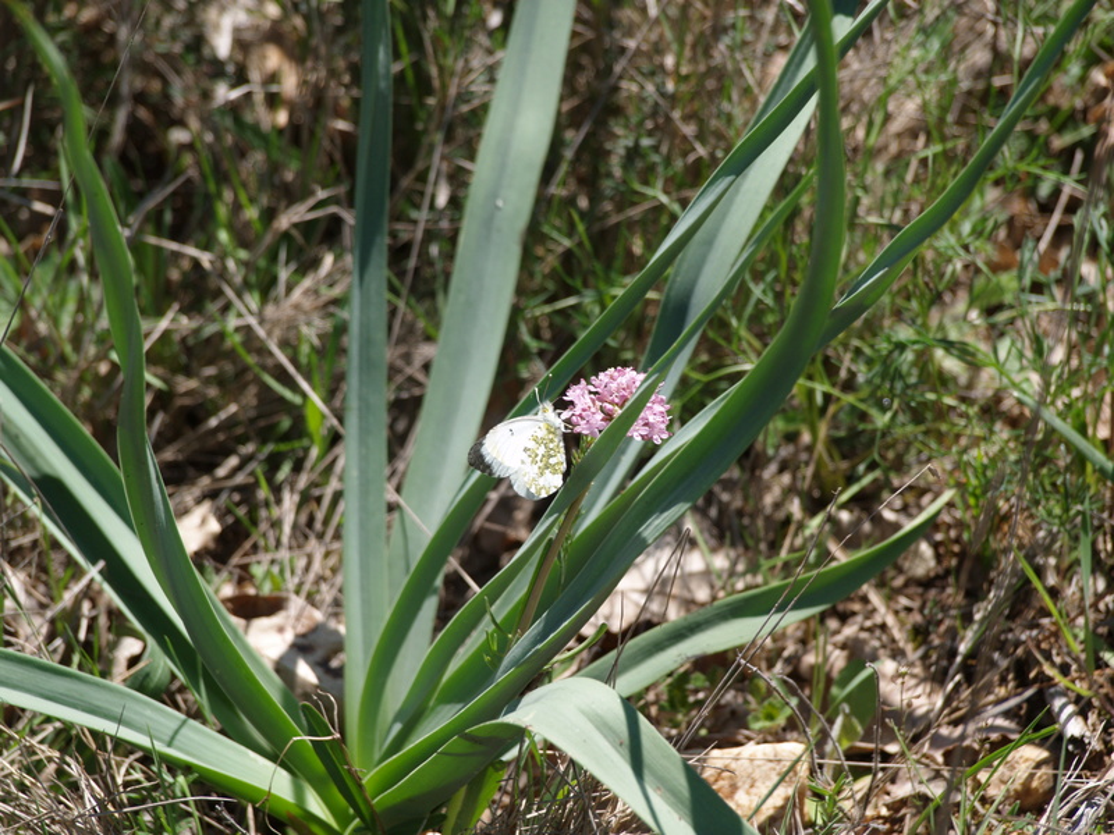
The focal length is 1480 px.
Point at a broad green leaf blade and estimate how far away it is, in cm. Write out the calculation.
Location: (465, 638)
Edge pixels: (373, 791), (652, 376)
Span in pixels = sqrt((652 - 373)^2 + (791 - 376)^2) = 500 px
Actual span: about 13.3 cm
Distance from the camera = focal length * actual span / span in pixels = 1480 * 13.3 / 500 = 39.4 cm
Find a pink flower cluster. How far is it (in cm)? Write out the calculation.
Location: (612, 404)
Edge pixels: (566, 395), (669, 416)
Span in pixels = sqrt((669 - 566)^2 + (416 - 395)^2) = 105 px
Actual span: about 2.4 cm
Distance from the camera = focal length * actual span / span in pixels = 1480 * 2.4 / 105 = 33.8 cm
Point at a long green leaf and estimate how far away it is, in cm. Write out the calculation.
Location: (752, 613)
Edge pixels: (577, 674), (953, 496)
Span in pixels = sqrt((953 - 577)^2 + (674 - 496)^2) = 416 px
Actual span: about 11.6 cm
Distance from the camera = focal length * actual span / span in pixels = 1480 * 11.6 / 416 = 41.3 cm
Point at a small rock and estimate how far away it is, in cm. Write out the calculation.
Location: (1024, 780)
Edge pixels: (992, 802), (1052, 759)
Span in pixels = sqrt((1052 - 992)^2 + (802 - 759)^2) = 74 px
Actual span: about 2.2 cm
Distance from the camera = focal length * actual span / span in pixels = 1480 * 2.2 / 74 = 44.0 cm
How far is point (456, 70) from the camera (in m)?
0.58
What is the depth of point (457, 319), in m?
0.48
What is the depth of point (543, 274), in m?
0.59
